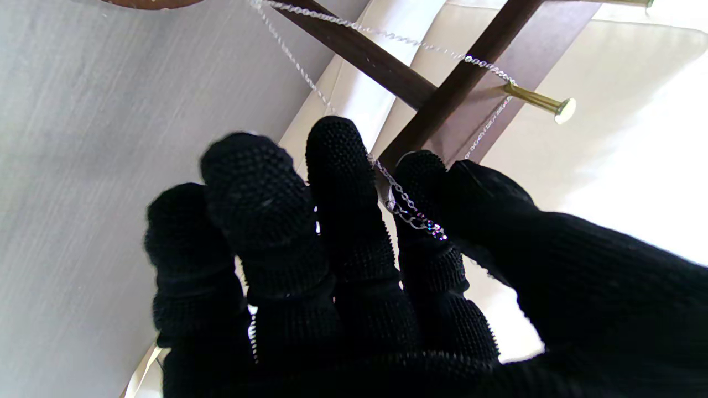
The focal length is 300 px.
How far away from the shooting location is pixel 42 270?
206 mm

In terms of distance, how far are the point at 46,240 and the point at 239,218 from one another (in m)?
0.225

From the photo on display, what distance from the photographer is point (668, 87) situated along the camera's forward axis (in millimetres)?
247

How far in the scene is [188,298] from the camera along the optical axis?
0.271ft

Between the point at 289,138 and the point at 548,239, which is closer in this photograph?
the point at 548,239

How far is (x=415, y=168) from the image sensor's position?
9.4 cm

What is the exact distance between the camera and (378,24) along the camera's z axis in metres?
0.327

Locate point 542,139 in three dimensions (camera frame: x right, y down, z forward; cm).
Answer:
(16.9, -5.3, 28.2)

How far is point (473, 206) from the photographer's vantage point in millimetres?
79

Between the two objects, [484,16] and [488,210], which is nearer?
[488,210]

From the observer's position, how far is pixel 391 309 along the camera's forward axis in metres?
0.086

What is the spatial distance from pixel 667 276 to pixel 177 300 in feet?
0.351

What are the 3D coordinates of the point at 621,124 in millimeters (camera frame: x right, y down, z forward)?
(227, -62, 260)

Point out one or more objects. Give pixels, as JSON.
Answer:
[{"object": "brass peg", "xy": [539, 102]}, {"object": "thin silver necklace", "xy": [410, 213]}]

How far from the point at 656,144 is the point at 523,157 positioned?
102 millimetres

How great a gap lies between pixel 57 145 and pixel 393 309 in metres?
0.201

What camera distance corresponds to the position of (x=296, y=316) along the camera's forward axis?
0.252ft

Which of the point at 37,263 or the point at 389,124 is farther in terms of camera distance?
the point at 389,124
